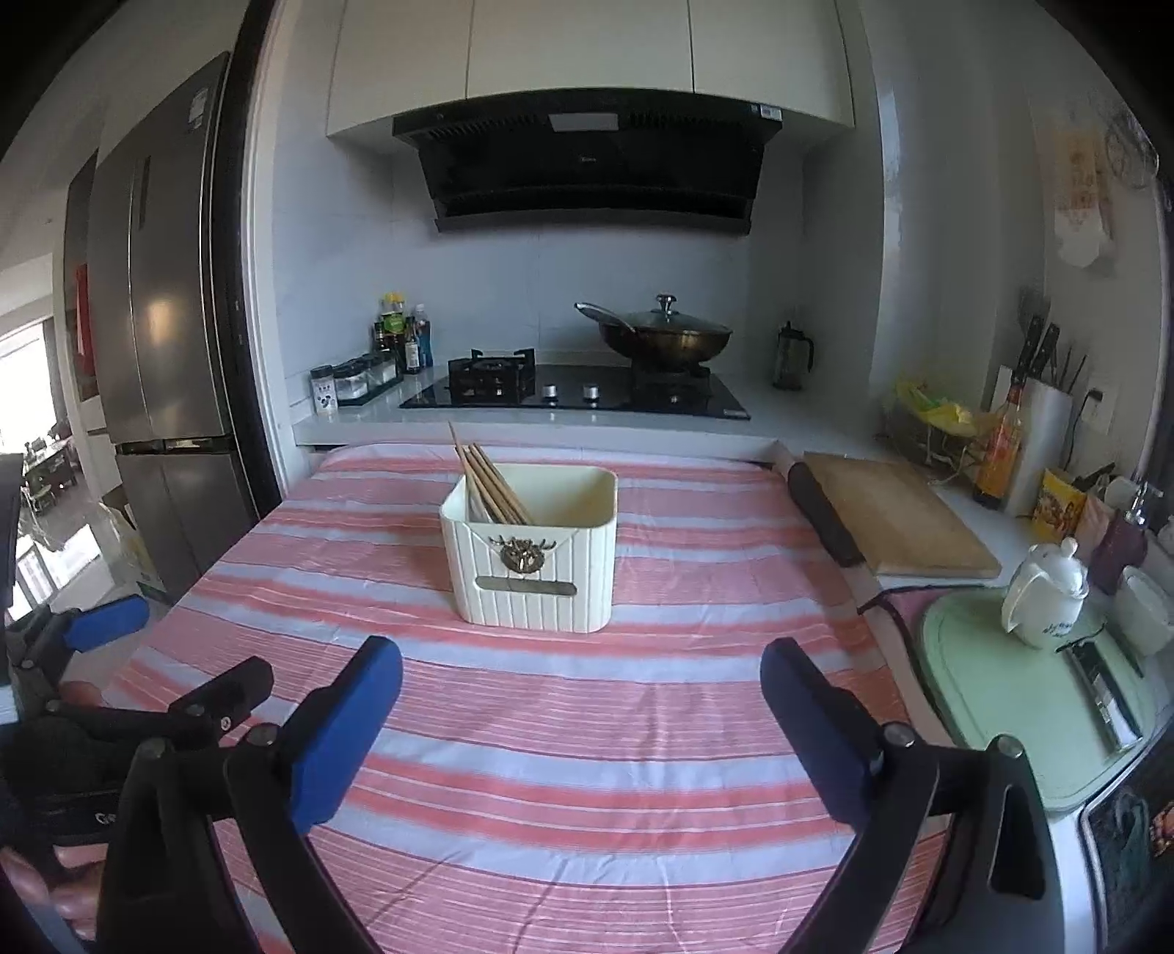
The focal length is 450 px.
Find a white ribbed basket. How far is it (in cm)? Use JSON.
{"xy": [564, 594], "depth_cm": 41.3}
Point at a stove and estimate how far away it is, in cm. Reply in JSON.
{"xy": [483, 379], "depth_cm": 104.4}
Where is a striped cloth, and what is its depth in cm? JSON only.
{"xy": [609, 789], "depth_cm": 28.8}
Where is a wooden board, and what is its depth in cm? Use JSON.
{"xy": [907, 531], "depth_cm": 45.2}
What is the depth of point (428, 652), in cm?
40.7
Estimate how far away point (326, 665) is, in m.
0.38
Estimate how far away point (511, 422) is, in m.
0.82
